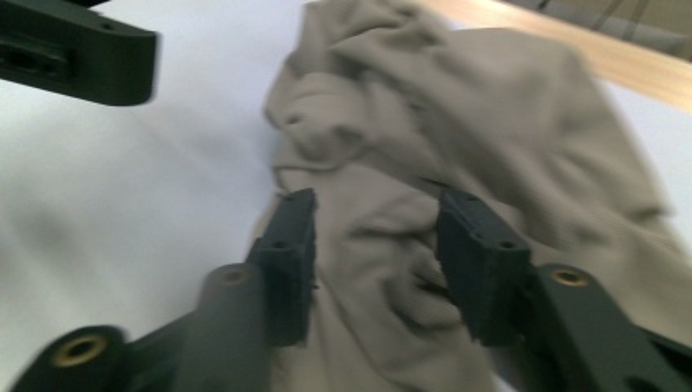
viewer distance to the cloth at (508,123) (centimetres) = 10
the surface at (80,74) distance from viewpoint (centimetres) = 10
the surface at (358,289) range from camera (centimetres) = 10
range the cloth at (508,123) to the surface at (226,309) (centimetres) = 8
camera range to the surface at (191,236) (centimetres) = 18
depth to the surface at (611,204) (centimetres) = 11
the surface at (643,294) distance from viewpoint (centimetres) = 11
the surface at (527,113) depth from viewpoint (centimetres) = 10
